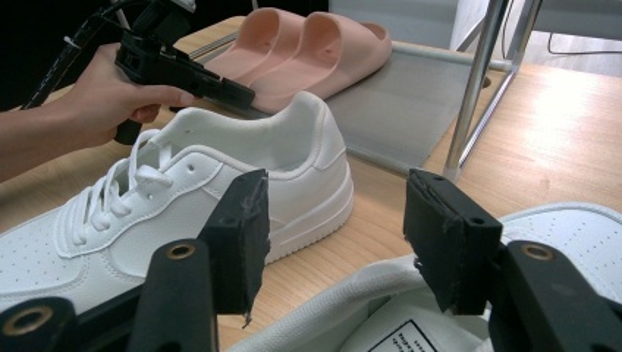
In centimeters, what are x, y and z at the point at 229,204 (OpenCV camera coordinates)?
(-2.0, 0.7, 8.1)

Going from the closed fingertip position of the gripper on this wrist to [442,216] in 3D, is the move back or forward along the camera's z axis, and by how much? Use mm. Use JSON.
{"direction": "back", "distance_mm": 34}

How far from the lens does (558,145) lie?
0.31 metres

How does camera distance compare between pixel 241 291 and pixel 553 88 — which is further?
pixel 553 88

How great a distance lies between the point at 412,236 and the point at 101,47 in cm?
34.7

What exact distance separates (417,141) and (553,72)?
0.801 feet

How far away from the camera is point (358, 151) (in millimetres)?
325

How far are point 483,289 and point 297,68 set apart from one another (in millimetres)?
393

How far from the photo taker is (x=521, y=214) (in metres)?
0.19

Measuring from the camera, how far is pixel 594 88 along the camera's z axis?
379mm

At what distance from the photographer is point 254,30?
1.593ft

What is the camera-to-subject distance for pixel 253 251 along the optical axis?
0.08 metres

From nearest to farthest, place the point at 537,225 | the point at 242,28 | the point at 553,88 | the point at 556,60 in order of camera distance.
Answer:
the point at 537,225 < the point at 553,88 < the point at 242,28 < the point at 556,60

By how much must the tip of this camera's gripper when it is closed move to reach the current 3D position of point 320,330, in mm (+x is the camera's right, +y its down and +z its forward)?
(-5, 58, 19)

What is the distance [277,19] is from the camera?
1.525 feet

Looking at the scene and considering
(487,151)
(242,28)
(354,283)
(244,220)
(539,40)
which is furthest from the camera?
(539,40)

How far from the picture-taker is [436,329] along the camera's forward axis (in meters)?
0.14

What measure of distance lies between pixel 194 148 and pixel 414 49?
42.1cm

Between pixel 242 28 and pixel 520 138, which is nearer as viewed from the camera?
pixel 520 138

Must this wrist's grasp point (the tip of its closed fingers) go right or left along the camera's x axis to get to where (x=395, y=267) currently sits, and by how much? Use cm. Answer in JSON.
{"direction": "right", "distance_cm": 2.2}

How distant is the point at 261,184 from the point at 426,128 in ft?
0.97

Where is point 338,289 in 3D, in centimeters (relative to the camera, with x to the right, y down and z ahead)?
(1.1, 4.5, 12.5)

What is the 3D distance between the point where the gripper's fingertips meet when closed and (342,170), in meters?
0.13

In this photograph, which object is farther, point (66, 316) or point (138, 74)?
point (138, 74)

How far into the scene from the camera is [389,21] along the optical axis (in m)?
1.77

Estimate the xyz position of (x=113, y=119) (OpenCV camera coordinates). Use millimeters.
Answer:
(-190, -54, 306)

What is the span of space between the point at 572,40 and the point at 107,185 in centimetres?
253.7
